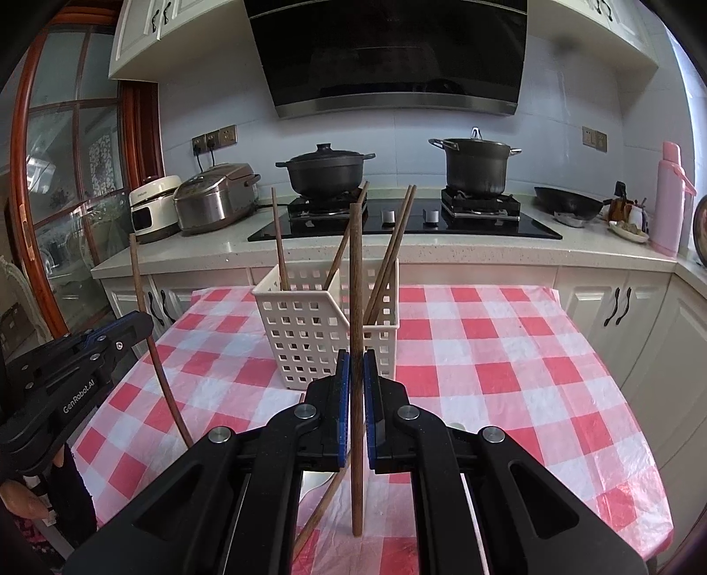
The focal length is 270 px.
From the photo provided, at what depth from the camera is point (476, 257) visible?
516mm

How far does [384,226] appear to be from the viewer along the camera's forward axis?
2.090 ft

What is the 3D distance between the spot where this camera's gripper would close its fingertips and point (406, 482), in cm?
17.9

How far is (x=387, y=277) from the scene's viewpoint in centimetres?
30.5

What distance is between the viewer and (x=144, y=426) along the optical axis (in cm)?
26.4

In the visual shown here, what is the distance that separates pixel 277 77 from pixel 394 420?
1.06 metres

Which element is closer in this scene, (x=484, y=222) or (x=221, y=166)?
(x=484, y=222)

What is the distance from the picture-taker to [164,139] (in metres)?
1.00

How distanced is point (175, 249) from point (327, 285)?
0.66 metres

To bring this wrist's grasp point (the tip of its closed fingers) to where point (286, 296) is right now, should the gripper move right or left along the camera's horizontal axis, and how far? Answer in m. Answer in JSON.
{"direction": "left", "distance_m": 0.069}

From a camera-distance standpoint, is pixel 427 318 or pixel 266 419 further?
pixel 427 318

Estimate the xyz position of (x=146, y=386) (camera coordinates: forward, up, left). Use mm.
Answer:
(335, -155, 345)

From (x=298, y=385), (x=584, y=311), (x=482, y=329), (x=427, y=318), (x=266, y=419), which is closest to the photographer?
(x=266, y=419)

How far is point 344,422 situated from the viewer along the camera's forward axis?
0.08 meters

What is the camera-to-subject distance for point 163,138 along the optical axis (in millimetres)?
997

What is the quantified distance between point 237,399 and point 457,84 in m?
1.08

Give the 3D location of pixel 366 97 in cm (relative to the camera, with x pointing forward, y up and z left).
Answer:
(79.0, 69.2, -4.1)

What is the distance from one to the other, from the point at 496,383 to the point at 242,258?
21.98 inches

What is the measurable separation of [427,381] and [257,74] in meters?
1.28

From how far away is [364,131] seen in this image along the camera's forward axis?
94.6cm

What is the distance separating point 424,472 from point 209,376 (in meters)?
0.40

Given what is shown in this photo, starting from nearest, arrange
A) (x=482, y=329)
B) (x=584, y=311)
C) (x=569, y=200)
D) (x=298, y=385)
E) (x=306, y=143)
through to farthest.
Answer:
(x=298, y=385) < (x=482, y=329) < (x=584, y=311) < (x=569, y=200) < (x=306, y=143)

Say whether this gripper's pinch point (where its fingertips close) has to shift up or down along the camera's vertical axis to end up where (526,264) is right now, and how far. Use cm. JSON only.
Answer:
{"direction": "up", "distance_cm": 9.7}

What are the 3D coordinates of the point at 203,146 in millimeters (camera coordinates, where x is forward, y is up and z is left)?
(1008, 691, 720)

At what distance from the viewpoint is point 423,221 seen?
0.66m

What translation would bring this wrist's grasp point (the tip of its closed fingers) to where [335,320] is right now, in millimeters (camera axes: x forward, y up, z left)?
(144, 9, 21)

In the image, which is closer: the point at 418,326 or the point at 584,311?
the point at 418,326
